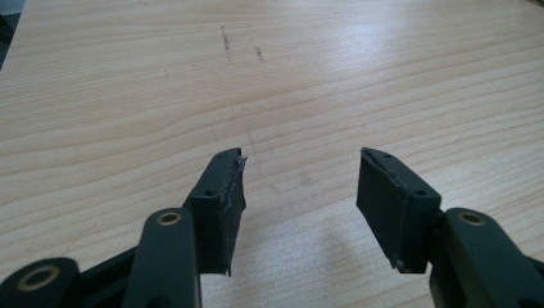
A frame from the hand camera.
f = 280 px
(1) Depth estimate for the spot at (241, 77), please. [mm]
Solution: 181 mm.
(2) which of the spot at (512, 49) and the spot at (299, 270) does the camera see from farther away
Solution: Looks like the spot at (512, 49).
(3) Need the farther of the spot at (243, 268) and the spot at (113, 28) from the camera.
Solution: The spot at (113, 28), by depth.
